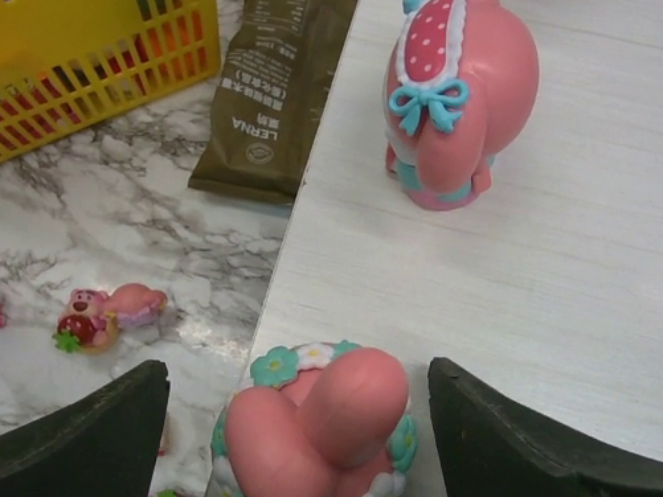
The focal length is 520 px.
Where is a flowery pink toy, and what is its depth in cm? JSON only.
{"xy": [315, 443], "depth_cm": 9.3}
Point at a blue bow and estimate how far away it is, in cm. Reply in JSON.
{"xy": [409, 101], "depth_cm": 12.2}
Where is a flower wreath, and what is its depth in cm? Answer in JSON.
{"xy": [277, 370], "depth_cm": 10.9}
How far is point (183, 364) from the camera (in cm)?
50.5
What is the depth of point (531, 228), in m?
0.166
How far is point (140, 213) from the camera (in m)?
0.547
